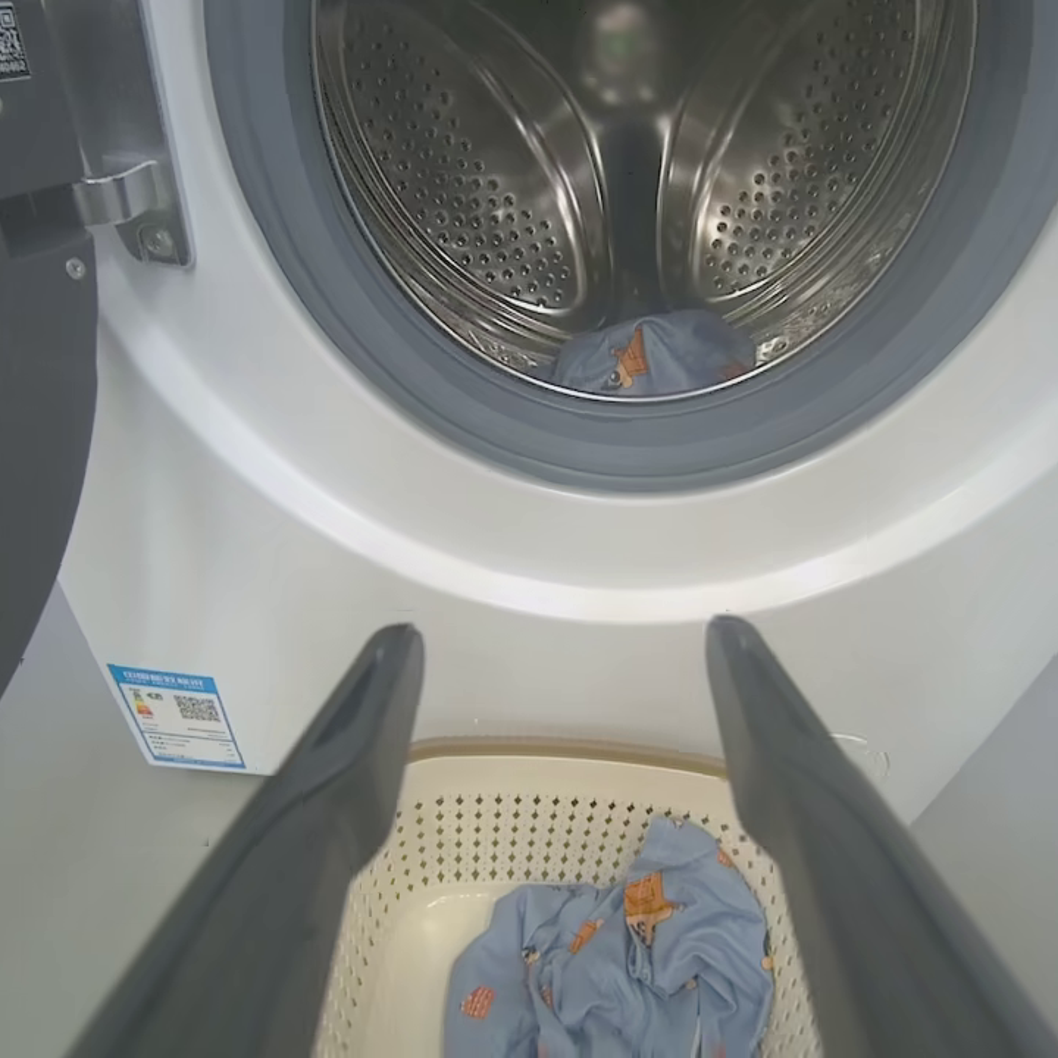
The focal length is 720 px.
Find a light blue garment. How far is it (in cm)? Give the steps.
Position in the image: (666, 997)
Edge pixels: (478, 937), (764, 937)
Span in pixels = 764 - 478 = 286 px
Physical span ≈ 17.6 cm
Depth = focal length * physical span / span in pixels = 720 * 17.6 / 286 = 44.3 cm
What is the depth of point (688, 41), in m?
0.55
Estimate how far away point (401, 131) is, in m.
0.60
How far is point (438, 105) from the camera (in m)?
0.59
